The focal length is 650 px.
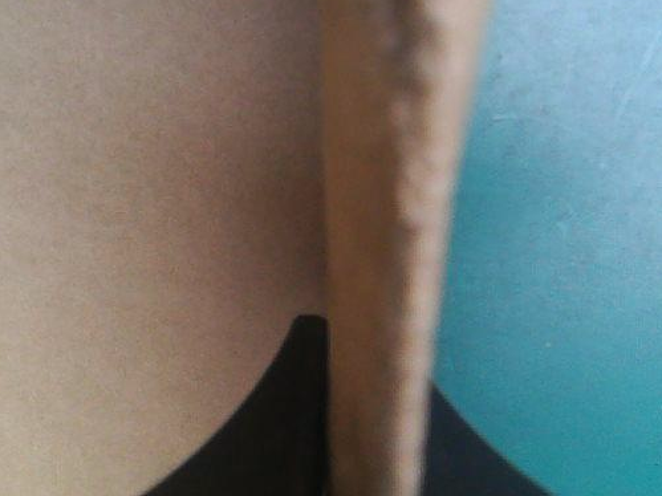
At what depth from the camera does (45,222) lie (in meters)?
0.143

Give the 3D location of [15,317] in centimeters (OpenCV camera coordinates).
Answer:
(-7.2, 1.6, 15.3)

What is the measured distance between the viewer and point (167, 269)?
0.478 feet

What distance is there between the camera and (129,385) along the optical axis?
0.159 metres

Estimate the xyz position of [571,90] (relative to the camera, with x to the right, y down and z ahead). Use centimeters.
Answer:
(4.9, -3.2, 13.2)

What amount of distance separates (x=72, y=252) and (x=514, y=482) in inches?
4.25

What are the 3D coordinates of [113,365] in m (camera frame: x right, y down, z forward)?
(-0.051, 0.027, 0.157)

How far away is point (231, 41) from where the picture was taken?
0.124 metres

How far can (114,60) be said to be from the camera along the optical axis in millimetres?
127

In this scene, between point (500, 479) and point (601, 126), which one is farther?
point (601, 126)

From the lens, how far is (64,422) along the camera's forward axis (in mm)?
164

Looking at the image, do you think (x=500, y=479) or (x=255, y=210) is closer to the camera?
(x=500, y=479)

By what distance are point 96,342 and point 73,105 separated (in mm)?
56

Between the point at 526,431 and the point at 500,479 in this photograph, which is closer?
the point at 500,479

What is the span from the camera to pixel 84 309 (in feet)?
0.496

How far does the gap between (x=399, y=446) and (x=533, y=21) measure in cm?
8.9

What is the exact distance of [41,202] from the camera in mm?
141

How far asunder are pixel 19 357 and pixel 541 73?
13.3 centimetres

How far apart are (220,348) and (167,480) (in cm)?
8.1

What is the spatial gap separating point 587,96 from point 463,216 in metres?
0.036

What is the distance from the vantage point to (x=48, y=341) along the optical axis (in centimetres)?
15.5
